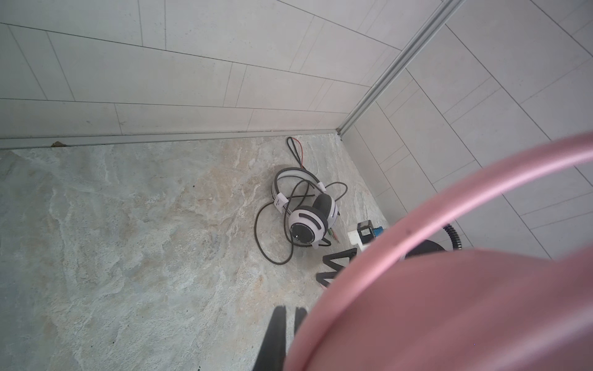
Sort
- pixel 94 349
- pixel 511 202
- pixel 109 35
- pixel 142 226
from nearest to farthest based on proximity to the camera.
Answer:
pixel 94 349 < pixel 109 35 < pixel 142 226 < pixel 511 202

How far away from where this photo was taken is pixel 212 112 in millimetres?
569

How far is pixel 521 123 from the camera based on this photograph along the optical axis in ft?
1.72

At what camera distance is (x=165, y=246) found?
1.399 feet

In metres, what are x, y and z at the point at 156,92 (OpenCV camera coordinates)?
(-0.287, -0.218, 0.459)

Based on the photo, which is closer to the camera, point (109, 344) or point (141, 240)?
point (109, 344)

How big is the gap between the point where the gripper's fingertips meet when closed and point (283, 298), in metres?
0.43

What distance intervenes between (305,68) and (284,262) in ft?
1.63

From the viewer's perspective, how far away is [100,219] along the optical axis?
0.40 meters

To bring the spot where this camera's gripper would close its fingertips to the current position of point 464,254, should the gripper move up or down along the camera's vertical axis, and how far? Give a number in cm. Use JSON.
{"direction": "up", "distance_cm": 2.8}

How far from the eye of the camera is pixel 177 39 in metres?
0.39

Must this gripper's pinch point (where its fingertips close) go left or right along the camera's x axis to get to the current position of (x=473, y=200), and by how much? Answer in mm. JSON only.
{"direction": "right", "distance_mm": 58}

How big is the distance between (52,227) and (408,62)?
99.9 centimetres

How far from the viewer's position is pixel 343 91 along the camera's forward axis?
0.73m

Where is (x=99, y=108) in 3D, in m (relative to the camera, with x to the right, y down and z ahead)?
(-0.393, -0.174, 0.435)

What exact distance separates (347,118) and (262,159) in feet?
1.55

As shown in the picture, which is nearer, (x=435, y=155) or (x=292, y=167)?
(x=292, y=167)

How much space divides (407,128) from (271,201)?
0.55 meters

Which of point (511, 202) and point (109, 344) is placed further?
point (511, 202)

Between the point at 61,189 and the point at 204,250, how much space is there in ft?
0.93

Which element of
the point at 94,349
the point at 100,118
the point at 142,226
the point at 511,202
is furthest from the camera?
the point at 511,202

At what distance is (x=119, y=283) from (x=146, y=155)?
26.8 centimetres

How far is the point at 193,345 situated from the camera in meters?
0.38

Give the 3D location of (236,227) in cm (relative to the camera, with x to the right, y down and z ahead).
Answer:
(-12.4, 7.0, 51.2)

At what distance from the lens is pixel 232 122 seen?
0.64m

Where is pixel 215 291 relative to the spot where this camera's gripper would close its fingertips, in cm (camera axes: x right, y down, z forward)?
(-14.6, 13.1, 33.7)

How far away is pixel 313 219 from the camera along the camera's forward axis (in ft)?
1.67
